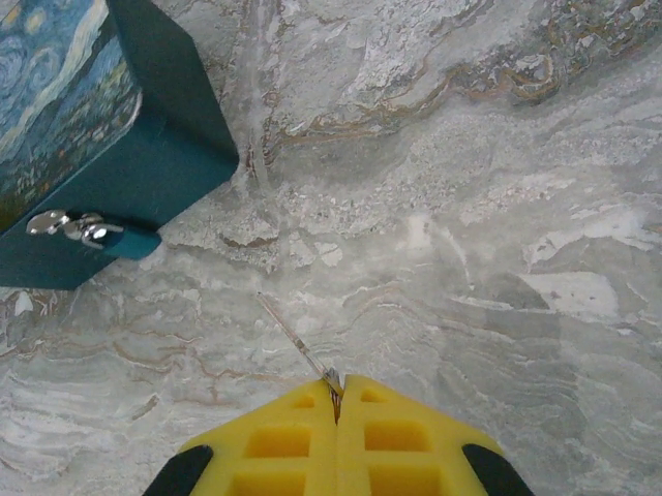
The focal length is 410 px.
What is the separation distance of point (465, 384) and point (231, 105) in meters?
0.206

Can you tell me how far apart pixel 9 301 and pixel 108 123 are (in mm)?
224

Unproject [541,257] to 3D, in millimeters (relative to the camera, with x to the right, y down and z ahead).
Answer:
(88, 4, 168)

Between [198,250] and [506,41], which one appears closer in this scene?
[506,41]

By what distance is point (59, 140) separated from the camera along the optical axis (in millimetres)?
193

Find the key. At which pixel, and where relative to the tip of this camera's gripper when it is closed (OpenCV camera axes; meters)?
(48, 222), offset (-0.144, -0.048, 0.108)

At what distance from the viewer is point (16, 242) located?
0.211 meters

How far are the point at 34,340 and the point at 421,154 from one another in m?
0.301

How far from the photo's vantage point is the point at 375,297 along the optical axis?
0.195 m

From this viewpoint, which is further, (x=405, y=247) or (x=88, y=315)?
(x=88, y=315)

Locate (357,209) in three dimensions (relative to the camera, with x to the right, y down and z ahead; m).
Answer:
(0.013, -0.020, 0.206)

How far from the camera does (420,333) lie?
0.184 m

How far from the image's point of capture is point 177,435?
0.229 m

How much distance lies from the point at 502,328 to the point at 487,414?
3.7 centimetres

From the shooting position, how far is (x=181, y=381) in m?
0.233

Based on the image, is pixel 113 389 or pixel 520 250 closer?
pixel 520 250

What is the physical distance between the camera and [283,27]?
244mm

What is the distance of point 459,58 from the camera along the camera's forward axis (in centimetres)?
19.6
